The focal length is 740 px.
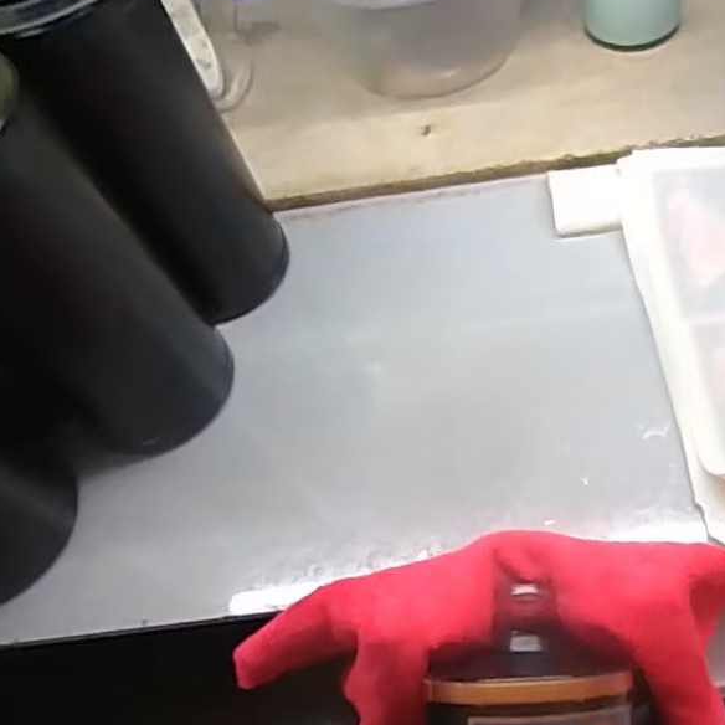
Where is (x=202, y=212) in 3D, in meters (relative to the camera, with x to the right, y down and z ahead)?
(-0.070, -0.070, 0.396)

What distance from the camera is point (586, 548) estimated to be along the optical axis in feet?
0.914

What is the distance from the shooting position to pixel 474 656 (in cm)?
27.9

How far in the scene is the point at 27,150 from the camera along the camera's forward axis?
11.65 inches

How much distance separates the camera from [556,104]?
45.9cm

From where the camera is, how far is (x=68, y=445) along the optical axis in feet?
1.298

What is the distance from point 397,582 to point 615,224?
22.8 cm

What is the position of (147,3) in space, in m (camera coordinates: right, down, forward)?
(-0.079, -0.142, 0.338)

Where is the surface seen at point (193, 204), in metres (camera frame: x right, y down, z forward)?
(-0.074, -0.073, 0.390)

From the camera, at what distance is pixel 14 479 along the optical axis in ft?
1.248

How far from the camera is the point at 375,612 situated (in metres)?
0.288

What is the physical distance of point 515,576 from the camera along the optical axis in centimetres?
29.0

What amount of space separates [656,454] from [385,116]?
28.3 cm

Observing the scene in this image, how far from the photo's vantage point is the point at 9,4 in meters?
0.330

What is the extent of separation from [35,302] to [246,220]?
0.359 feet
